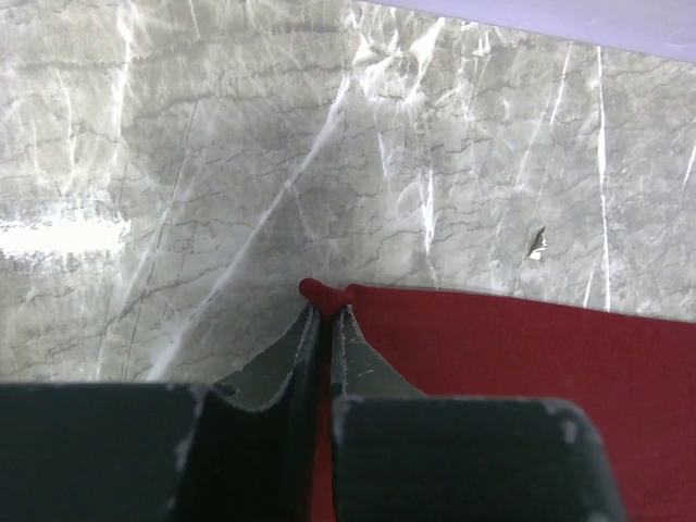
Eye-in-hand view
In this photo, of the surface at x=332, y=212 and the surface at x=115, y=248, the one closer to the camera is the surface at x=115, y=248.
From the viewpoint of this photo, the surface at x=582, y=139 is 19 centimetres away.
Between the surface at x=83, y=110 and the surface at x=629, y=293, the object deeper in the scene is the surface at x=629, y=293.
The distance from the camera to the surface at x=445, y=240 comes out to 17 centimetres.
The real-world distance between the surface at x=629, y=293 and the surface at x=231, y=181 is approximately 21 centimetres.
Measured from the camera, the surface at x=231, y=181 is 14 centimetres away.
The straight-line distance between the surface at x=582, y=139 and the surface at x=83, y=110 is 20 centimetres.
